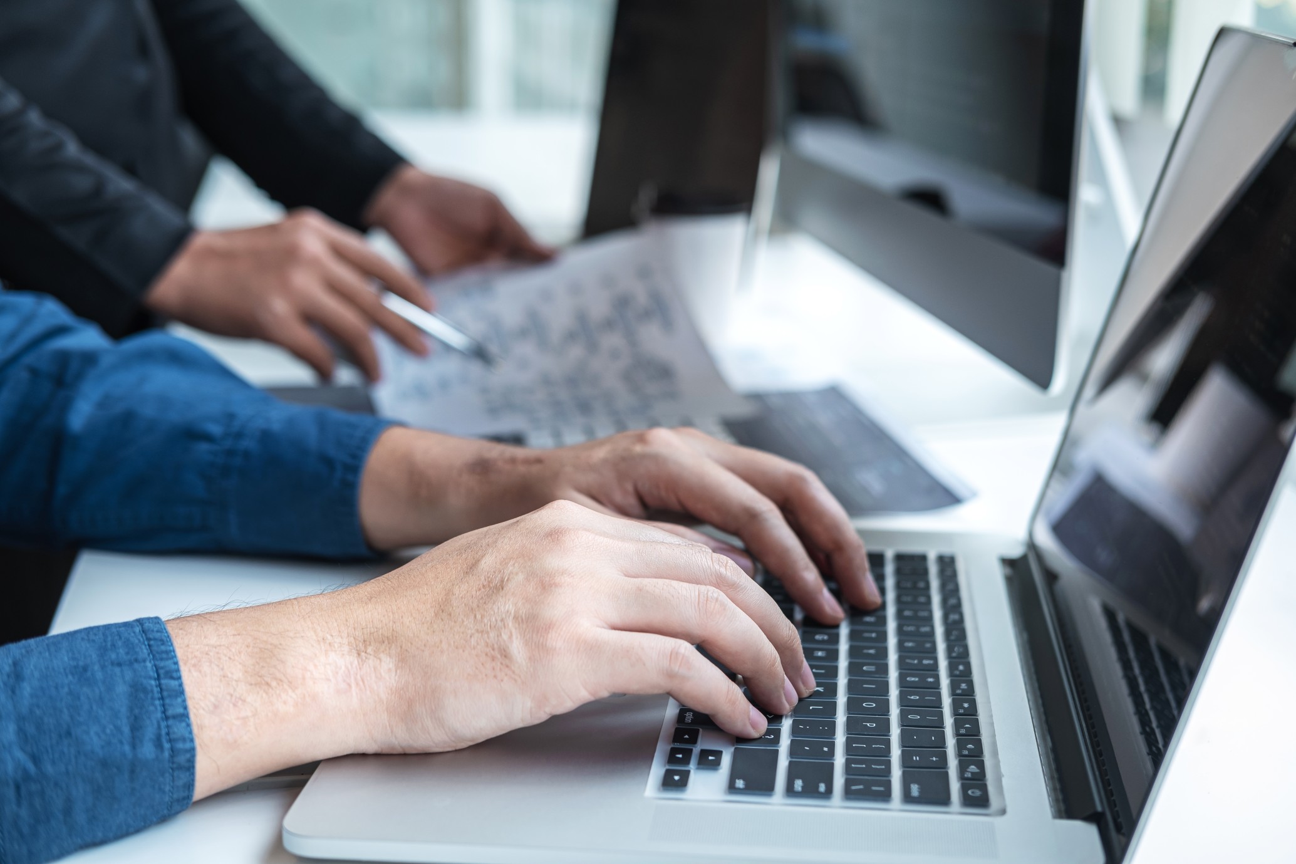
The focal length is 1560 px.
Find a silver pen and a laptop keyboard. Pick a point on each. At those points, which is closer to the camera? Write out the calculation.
Silver pen: at (440, 329), depth ≈ 97.7 cm
Laptop keyboard: at (859, 710), depth ≈ 64.3 cm
Depths: 64.3 < 97.7
Closer: laptop keyboard
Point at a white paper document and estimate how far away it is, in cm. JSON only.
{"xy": [561, 349], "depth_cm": 98.6}
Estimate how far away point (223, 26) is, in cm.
121.4
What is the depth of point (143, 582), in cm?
74.4
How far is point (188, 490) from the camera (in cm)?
76.4
